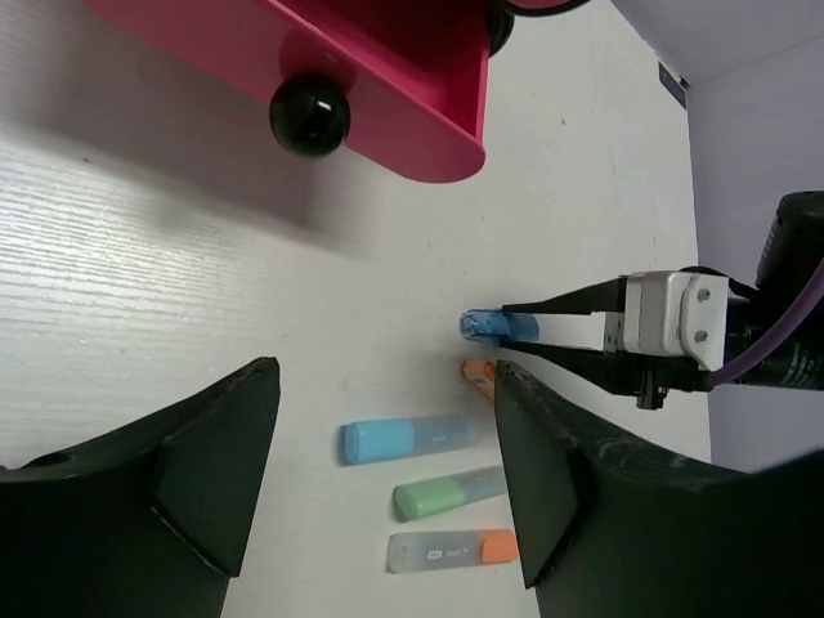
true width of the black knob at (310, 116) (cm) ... 2.9
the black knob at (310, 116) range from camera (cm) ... 18.3
